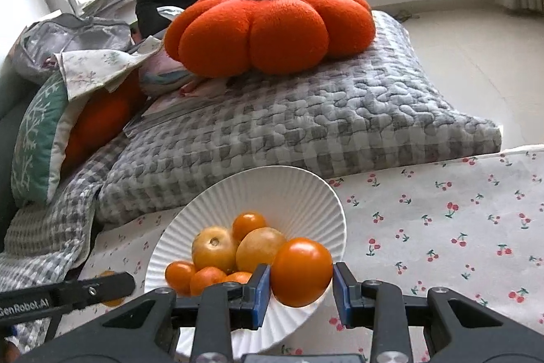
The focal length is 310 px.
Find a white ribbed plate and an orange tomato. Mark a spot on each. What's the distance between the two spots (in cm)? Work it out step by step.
White ribbed plate: pixel (295, 200), depth ≈ 30.9 cm
Orange tomato: pixel (302, 266), depth ≈ 13.5 cm
Gap in the image plane ≈ 2.9 cm
Depth gap = 30.9 - 13.5 = 17.4 cm
Total distance = √(gap in the image plane² + depth gap²) = √(2.9² + 17.4²) = 17.6 cm
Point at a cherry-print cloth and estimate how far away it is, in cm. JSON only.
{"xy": [529, 231], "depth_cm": 22.7}
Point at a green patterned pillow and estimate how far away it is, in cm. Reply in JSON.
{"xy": [50, 117], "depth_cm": 45.1}
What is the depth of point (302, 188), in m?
0.306
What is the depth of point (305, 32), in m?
0.373
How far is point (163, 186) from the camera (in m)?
0.407
